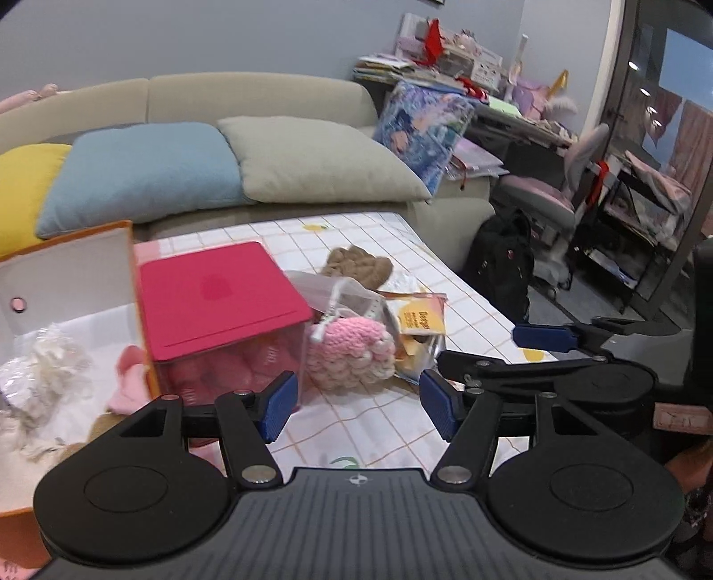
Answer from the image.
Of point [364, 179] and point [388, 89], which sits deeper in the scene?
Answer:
point [388, 89]
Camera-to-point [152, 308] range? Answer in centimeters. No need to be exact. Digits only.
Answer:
20
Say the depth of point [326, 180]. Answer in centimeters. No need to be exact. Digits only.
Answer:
62
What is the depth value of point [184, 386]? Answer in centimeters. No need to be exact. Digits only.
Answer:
21
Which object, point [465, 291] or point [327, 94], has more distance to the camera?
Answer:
point [327, 94]
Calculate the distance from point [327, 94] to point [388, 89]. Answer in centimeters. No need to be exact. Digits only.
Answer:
31
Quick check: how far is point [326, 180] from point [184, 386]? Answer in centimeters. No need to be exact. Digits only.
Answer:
51
